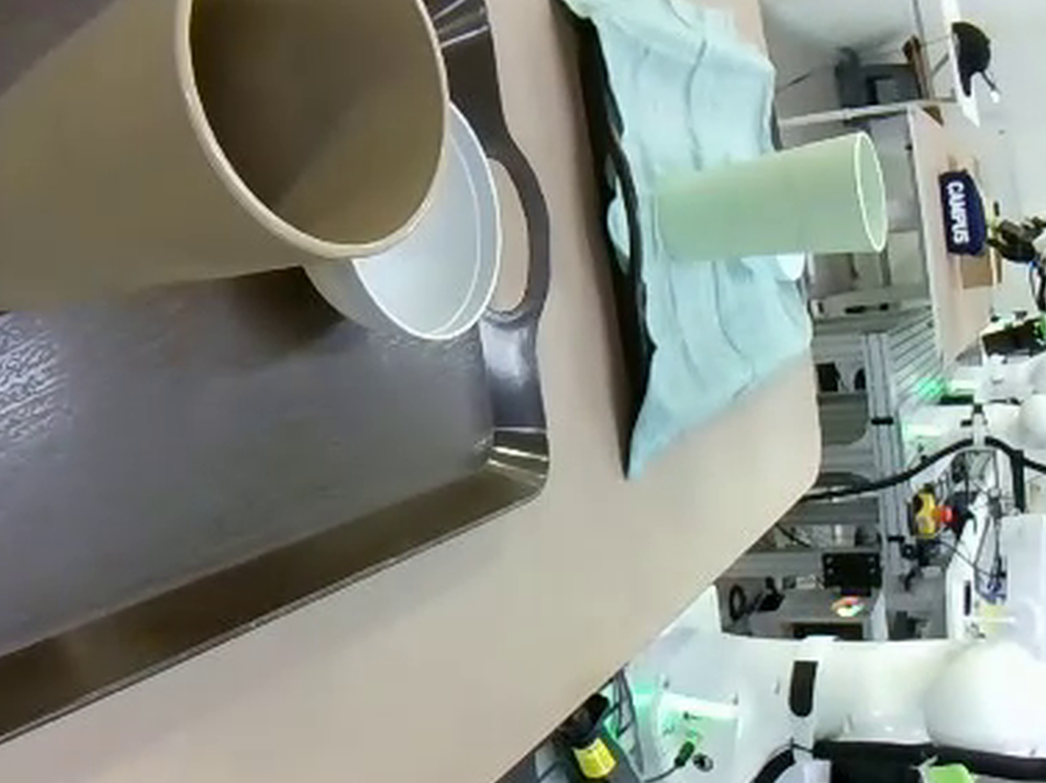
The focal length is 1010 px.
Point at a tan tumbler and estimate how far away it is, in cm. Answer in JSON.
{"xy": [242, 120], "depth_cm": 27.4}
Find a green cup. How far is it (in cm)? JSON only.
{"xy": [803, 201], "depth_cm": 67.8}
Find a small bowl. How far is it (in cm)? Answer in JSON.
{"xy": [423, 287], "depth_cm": 44.8}
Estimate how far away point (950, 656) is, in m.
0.931
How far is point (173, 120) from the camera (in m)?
0.181
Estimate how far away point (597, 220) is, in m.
0.675
